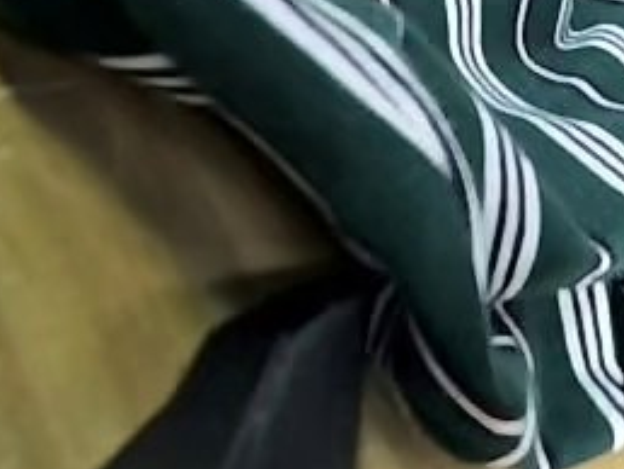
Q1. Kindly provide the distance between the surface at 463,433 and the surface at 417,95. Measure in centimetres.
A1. The distance is about 4.9 cm.

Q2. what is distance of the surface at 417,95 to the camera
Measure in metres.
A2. Around 0.080 m.

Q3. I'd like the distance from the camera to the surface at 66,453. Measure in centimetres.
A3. It's roughly 8.5 cm from the lens.

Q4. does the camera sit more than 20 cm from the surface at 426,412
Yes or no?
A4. No

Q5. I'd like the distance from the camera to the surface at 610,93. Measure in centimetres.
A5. The surface at 610,93 sits about 15.3 cm away.

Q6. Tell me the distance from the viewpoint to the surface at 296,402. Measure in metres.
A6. Maybe 0.070 m.

